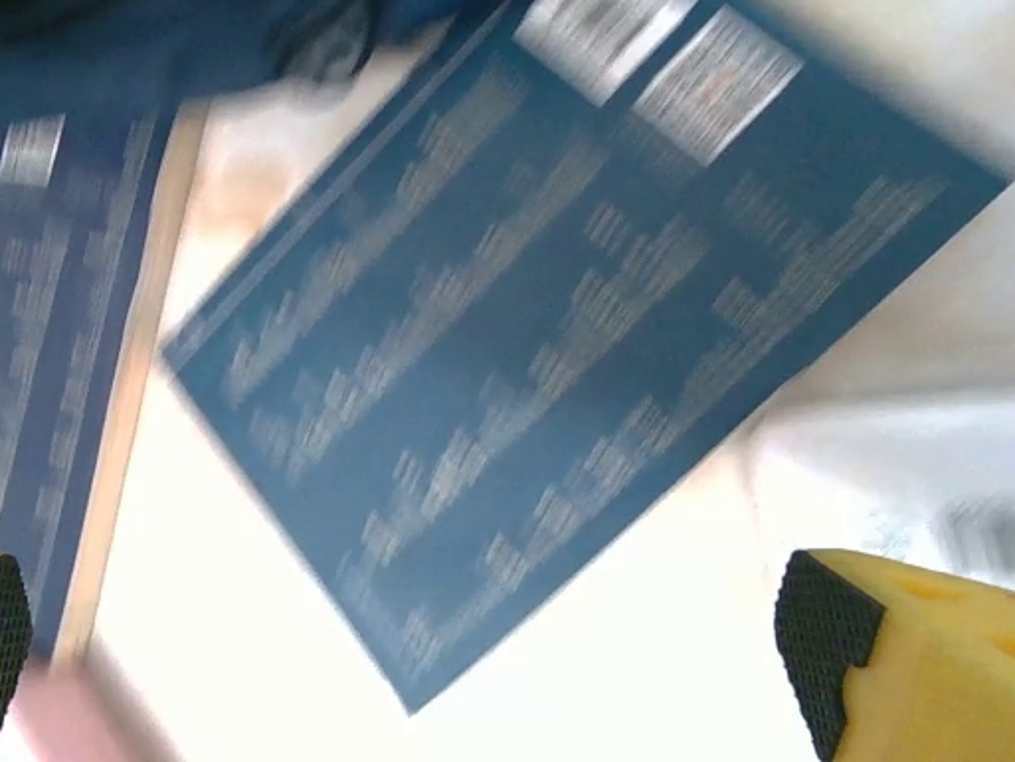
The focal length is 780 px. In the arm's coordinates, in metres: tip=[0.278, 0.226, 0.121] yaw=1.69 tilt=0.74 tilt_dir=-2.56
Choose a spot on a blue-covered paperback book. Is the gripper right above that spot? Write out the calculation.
Blue-covered paperback book: pixel (626, 202)
Going straight down, the gripper lands at: (565, 519)
Offset right in the image ≈ 0.019 m
Offset up in the image ≈ 0.076 m
Image right, in the arm's axes = (cos(yaw), sin(yaw)) = (cos(1.69), sin(1.69)) = (-0.119, 0.993)
Image up, in the arm's axes = (-sin(yaw), cos(yaw)) = (-0.993, -0.119)
Move = offset right · image right + offset up · image up = 0.019 · (-0.119, 0.993) + 0.076 · (-0.993, -0.119) = (-0.078, 0.010) m
Goal = tip + move = (0.278, 0.226) + (-0.078, 0.010) = (0.200, 0.236) m
Distance to move = √((-0.078)² + 0.010²) = 0.079 m
Lined up (within 0.02 m)? 0.079 ≥ 0.02, so no
